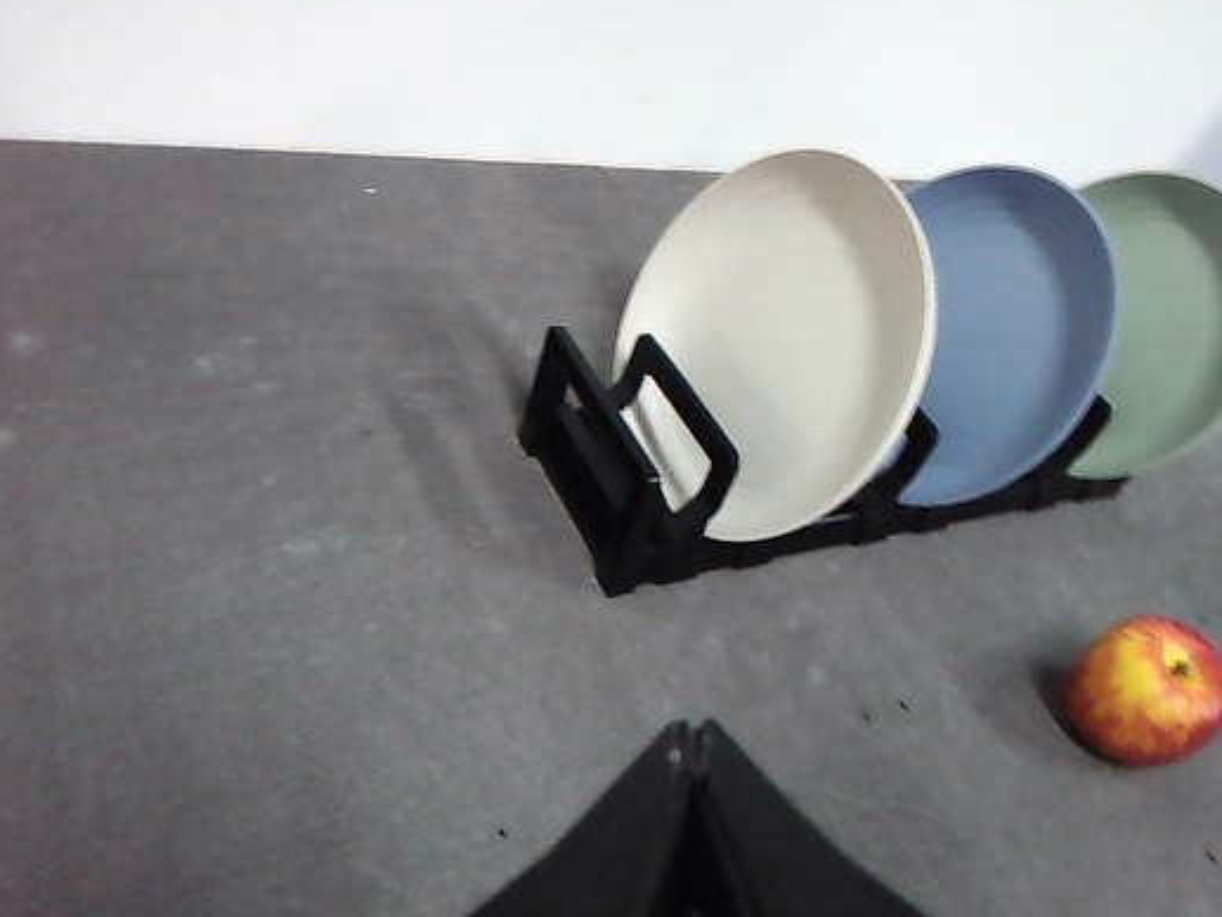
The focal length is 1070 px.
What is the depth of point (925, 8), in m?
0.91
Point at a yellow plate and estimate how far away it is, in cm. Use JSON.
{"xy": [778, 334], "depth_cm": 57.2}
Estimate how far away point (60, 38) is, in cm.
63.3
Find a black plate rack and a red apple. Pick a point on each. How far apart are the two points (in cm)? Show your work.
Black plate rack: at (627, 476), depth ≈ 53.2 cm
Red apple: at (1152, 686), depth ≈ 51.9 cm
Offset in the image plane ≈ 27.3 cm
Depth offset = 53.2 - 51.9 = 1.3 cm
Distance = √(offset in the image plane² + depth offset²) = √(27.3² + 1.3²) = 27.3 cm
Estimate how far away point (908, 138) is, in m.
1.02
